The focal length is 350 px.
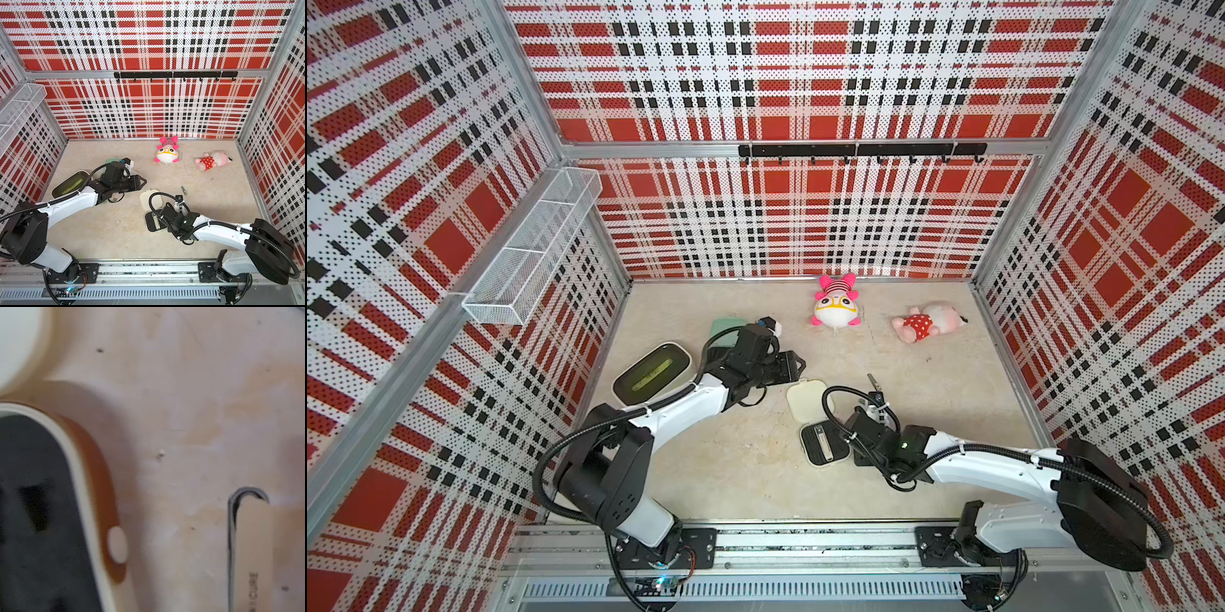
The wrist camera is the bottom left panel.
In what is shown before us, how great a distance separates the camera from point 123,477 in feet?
0.470

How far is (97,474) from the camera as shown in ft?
0.437

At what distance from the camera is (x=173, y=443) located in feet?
0.455

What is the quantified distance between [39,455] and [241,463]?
7.1 centimetres

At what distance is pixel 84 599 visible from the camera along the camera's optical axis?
0.429 feet

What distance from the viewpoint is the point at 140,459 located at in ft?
0.465

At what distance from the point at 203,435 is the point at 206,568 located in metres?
0.047

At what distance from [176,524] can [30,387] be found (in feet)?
0.249

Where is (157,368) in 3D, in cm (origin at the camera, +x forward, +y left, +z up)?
(14.3, -0.3, 3.4)

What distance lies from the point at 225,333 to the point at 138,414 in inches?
1.77

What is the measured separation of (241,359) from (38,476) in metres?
0.083

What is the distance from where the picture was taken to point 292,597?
0.401 ft

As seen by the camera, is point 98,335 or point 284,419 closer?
point 284,419

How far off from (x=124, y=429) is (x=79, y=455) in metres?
0.022

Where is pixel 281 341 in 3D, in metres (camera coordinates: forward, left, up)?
(0.130, -0.050, 0.043)

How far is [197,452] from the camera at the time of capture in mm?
136

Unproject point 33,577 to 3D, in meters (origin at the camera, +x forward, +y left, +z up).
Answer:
(0.138, 0.039, -0.038)

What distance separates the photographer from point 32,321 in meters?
0.156

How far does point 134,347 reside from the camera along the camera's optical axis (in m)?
0.146
